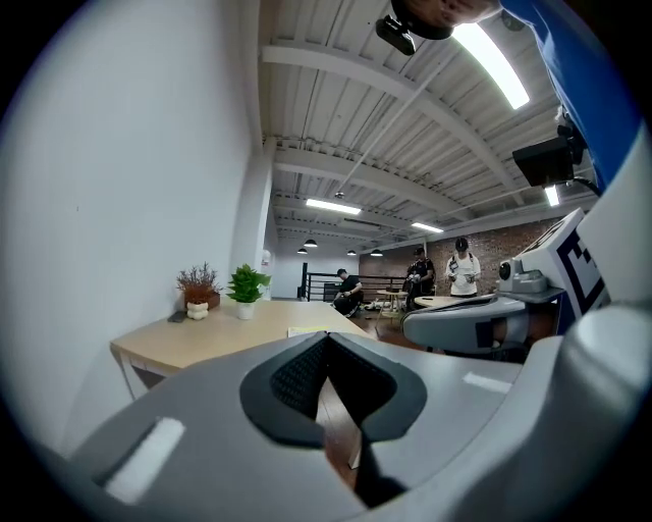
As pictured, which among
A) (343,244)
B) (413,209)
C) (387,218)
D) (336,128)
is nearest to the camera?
(336,128)

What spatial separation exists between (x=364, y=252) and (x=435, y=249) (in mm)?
2568

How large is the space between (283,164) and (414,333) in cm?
264.6

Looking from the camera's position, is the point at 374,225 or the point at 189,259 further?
the point at 374,225

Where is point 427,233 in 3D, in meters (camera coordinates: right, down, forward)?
(3.705, -0.840, 4.802)

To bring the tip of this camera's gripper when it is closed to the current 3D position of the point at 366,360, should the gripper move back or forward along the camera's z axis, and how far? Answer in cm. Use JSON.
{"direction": "back", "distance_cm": 4.6}

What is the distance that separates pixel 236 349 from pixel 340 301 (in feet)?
9.711

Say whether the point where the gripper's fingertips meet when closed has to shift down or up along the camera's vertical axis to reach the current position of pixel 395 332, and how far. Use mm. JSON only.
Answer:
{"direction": "down", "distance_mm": 1305}

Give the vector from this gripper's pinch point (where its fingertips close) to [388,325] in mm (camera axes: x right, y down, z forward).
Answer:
(1340, 1342, 2743)

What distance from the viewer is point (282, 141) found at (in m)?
2.051

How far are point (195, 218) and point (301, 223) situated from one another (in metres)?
4.388

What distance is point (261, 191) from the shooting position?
5.931 feet

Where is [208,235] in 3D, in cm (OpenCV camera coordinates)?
(-86.5, -17.2, 100.3)

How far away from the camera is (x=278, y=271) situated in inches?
201.42

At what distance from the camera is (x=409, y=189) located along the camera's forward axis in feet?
8.623

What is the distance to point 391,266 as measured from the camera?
5125mm

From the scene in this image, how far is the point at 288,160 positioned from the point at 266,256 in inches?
63.45

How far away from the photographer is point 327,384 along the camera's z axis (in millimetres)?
364

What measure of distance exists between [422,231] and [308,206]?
398.9 cm

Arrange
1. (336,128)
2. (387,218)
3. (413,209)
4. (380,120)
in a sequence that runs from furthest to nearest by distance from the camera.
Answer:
(387,218) → (413,209) → (336,128) → (380,120)

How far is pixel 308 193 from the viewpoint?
3.725m

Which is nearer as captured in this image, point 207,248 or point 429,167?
point 207,248

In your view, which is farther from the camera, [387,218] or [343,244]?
[343,244]

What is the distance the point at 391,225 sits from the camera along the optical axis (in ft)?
15.155

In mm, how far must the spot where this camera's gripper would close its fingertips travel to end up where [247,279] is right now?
726

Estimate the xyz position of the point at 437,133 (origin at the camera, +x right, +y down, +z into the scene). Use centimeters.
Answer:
(164.2, -178.5, 152.2)

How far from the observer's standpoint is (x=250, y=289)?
75.0 centimetres
